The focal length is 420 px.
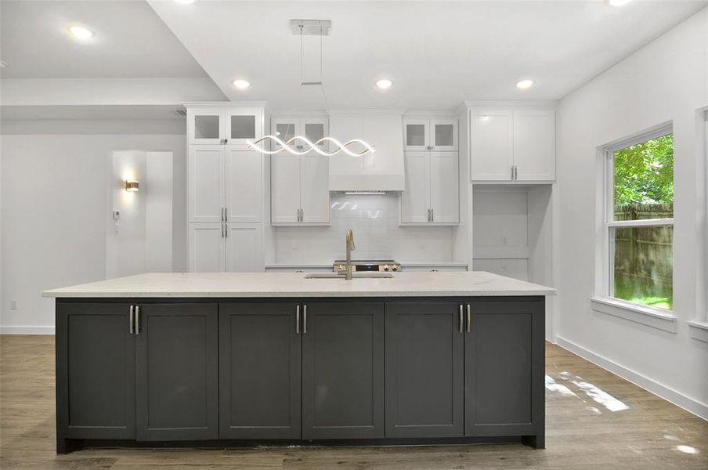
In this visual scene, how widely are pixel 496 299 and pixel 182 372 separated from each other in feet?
5.78

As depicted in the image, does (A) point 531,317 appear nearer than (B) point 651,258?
Yes

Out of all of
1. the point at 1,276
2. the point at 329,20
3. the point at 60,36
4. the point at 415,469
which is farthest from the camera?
the point at 1,276

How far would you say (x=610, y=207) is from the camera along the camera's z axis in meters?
3.83

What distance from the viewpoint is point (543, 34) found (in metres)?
3.05

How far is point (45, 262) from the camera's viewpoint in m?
5.16

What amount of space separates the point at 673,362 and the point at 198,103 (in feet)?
15.7

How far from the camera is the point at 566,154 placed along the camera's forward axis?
14.4ft

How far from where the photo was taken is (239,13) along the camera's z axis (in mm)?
2775

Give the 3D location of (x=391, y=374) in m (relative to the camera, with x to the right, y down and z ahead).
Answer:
(0.21, 0.77, 2.28)

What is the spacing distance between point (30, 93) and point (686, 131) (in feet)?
20.1

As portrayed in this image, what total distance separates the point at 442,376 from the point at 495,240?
3233 millimetres

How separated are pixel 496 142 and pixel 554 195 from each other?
0.86m

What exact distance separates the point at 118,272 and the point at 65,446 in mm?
5078

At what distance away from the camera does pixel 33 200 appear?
16.9 ft

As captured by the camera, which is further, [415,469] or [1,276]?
[1,276]

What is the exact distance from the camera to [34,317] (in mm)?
5160

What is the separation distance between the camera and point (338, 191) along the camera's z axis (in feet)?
15.9

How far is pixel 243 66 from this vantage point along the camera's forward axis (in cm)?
361

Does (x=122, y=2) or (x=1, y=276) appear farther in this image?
(x=1, y=276)

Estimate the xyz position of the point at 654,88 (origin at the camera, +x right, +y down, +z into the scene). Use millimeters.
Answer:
(2271, -1104, 3141)

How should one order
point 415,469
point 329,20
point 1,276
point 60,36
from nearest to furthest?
point 415,469 < point 329,20 < point 60,36 < point 1,276

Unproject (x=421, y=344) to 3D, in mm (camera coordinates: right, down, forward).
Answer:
(373, 601, 2285)
